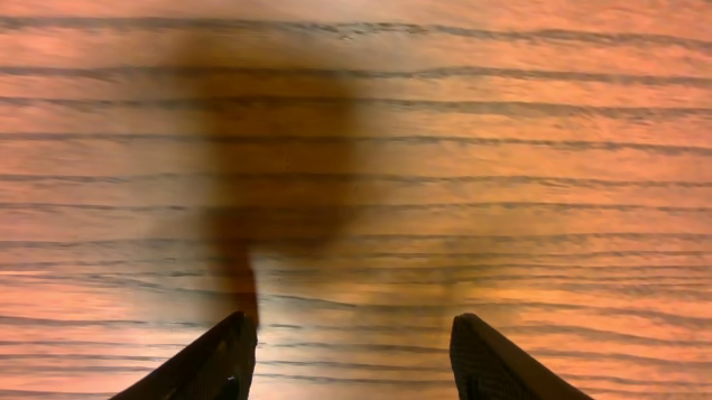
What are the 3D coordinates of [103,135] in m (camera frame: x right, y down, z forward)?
(-0.057, -0.015, 0.081)

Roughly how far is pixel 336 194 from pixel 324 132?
0.053 ft

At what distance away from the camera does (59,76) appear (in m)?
0.08

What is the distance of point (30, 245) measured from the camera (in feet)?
0.28

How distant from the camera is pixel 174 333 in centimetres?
9.7

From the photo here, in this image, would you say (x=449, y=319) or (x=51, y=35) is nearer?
(x=51, y=35)

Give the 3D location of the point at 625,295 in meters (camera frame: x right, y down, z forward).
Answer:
(0.089, 0.032, 0.120)

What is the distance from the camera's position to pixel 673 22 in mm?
96

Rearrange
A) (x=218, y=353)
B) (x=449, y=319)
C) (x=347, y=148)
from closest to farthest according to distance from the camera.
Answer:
(x=218, y=353)
(x=347, y=148)
(x=449, y=319)

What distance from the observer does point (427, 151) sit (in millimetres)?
95

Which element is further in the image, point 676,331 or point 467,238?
point 676,331

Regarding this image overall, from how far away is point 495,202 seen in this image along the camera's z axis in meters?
0.10

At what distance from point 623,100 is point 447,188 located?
5.5cm

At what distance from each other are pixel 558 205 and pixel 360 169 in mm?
60

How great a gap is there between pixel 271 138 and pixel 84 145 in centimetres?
4.2

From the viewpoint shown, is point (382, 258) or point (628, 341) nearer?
point (382, 258)

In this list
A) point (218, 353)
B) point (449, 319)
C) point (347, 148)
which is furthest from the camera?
point (449, 319)

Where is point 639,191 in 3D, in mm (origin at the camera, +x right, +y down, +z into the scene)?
(86, -3, 110)

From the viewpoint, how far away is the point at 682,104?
0.10 m

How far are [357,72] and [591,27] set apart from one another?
0.203 feet

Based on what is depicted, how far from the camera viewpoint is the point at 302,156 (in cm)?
9.0

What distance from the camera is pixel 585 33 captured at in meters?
0.09

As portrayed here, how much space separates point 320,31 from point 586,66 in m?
0.07
